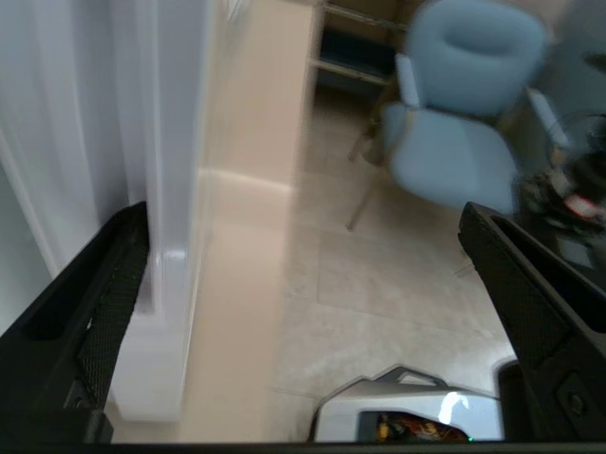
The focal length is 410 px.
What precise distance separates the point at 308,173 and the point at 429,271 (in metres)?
0.66

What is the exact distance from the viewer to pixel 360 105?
90.86 inches

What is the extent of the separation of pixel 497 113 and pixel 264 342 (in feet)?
5.65

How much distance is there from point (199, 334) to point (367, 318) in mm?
1205

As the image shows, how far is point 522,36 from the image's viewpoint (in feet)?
5.05

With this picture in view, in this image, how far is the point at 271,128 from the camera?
0.55 meters

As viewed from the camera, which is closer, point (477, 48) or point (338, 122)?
point (477, 48)

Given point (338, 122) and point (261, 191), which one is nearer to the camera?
point (261, 191)

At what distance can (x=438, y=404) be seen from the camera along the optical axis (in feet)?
3.51

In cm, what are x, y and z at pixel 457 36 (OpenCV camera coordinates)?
(55.8, -69.3, 153.1)

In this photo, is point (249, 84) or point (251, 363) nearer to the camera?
point (251, 363)

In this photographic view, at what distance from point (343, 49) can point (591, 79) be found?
3.380ft

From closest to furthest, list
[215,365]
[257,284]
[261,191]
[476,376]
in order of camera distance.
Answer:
[215,365]
[257,284]
[261,191]
[476,376]

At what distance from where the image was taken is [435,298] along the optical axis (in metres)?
1.65

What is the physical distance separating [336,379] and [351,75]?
1.42 meters

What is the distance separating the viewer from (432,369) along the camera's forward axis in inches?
56.82

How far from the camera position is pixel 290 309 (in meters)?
1.37

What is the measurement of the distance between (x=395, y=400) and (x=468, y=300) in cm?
80.2

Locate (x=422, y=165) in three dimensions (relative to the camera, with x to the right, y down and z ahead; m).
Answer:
(0.412, -0.215, 1.455)

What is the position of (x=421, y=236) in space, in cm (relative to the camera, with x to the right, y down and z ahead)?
(51.5, 4.2, 183.4)

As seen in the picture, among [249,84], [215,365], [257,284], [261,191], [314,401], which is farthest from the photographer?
[314,401]

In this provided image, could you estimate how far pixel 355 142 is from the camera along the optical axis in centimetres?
208.7

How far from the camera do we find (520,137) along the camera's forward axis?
1722 millimetres
